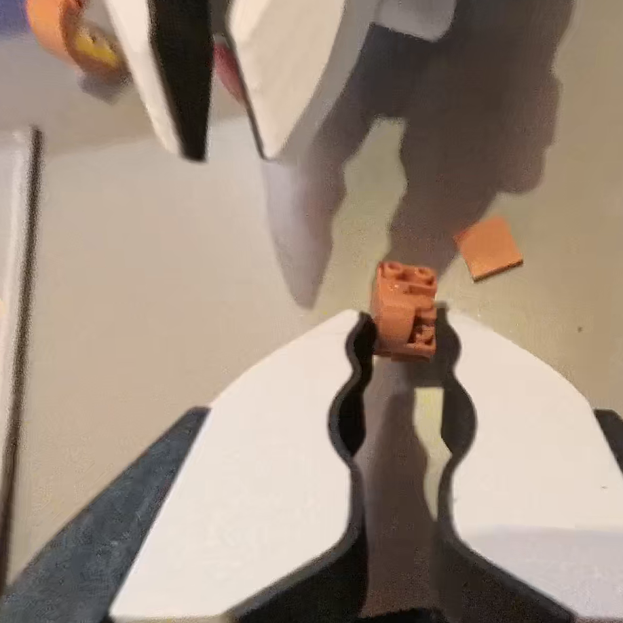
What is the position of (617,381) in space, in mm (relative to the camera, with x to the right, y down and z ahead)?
(85, 20, 137)

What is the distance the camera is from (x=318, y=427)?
8.9 cm

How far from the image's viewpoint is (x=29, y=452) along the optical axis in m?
0.19

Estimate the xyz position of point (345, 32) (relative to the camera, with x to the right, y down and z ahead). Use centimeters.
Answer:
(0.7, -4.8, 10.1)

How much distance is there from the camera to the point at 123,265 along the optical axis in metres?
0.20

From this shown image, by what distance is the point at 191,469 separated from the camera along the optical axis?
83mm

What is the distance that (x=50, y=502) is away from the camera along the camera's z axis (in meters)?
0.18

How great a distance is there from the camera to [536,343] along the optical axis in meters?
0.15

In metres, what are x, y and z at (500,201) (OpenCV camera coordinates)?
(0.059, -0.033, 0.165)

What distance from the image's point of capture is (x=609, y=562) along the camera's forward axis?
0.198ft

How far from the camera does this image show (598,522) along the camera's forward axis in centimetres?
6.6

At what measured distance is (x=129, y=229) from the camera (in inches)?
8.05

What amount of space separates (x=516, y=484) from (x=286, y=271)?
0.12 m
